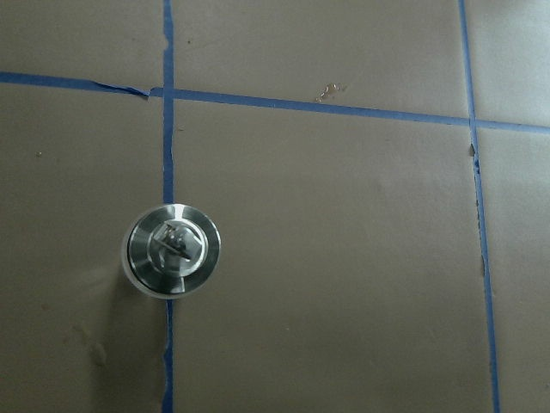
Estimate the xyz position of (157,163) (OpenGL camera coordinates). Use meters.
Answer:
(-0.116, 0.041, -0.390)

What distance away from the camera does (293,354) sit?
1.359ft

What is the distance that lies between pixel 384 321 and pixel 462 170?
8.95 inches

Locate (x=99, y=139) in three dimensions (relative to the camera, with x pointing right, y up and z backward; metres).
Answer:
(-0.166, 0.062, -0.374)

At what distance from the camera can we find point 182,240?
0.736 feet

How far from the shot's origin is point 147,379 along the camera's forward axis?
0.363m

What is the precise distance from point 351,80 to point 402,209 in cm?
16.8

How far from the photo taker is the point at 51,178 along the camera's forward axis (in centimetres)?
35.6

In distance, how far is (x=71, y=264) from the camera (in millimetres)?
353

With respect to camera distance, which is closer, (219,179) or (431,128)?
(219,179)

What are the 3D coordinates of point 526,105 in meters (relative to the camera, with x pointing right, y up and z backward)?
(0.369, 0.147, -0.584)

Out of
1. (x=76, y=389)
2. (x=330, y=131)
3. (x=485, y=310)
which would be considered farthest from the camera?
(x=485, y=310)

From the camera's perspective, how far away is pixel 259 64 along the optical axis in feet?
1.445

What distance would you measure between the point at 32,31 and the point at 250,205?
0.260m

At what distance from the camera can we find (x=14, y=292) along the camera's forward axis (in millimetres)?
336

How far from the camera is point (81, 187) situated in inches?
14.31

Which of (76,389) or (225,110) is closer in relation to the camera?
(76,389)

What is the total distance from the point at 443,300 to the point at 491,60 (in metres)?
0.351

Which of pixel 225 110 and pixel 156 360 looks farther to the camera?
pixel 225 110

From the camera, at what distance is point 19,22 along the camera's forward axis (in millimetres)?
362

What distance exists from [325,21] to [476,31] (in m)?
0.245

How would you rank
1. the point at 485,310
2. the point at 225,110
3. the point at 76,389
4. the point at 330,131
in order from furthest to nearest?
the point at 485,310, the point at 330,131, the point at 225,110, the point at 76,389

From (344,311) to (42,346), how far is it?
0.293m
